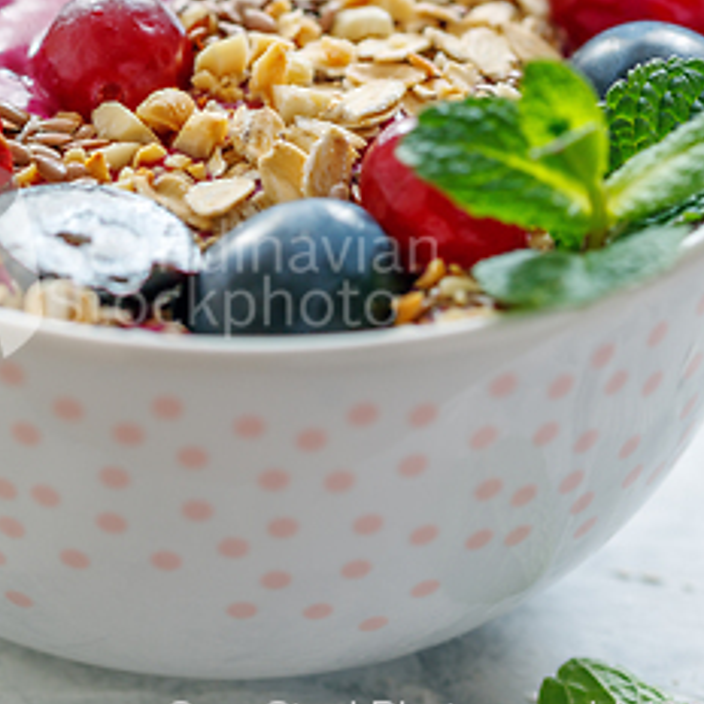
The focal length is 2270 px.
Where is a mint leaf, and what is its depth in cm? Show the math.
Pixel: (578, 271)
Endpoints: (484, 286), (678, 250)
Size in the image = sqrt((678 - 484)^2 + (286 - 250)^2) = 197 px
Physical size: about 1.8 cm
Distance = focal length * physical size / size in the image = 2270 * 1.8 / 197 = 20.7 cm
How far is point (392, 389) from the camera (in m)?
0.21
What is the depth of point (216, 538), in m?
0.22
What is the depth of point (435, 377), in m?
0.21
